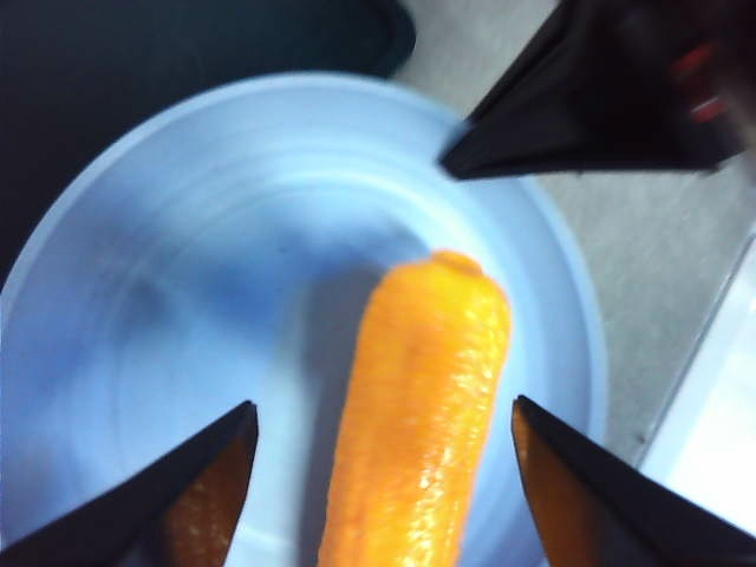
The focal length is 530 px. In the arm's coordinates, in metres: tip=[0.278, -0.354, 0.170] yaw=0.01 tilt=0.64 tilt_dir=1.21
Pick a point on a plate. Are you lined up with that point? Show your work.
Plate: pixel (137, 339)
Going straight down, the gripper lands at: (311, 413)
Gap right in the picture ~ -0.073 m
Gap up in the picture ~ 0.028 m
Picture right, in the arm's axes = (cos(yaw), sin(yaw)) = (cos(0.01), sin(0.01)) = (1.000, 0.010)
Picture up, in the arm's axes = (-sin(yaw), cos(yaw)) = (-0.010, 1.000)
Move = gap right * picture right + gap up * picture up = -0.073 * (1.000, 0.010) + 0.028 * (-0.010, 1.000) = (-0.073, 0.027) m
New position = tip + move = (0.278, -0.354) + (-0.073, 0.027) = (0.205, -0.327) m
Distance to move = sqrt((-0.073)**2 + 0.027**2) = 0.078 m
Lined up (within 0.02 m)? 0.078 >= 0.02, so no
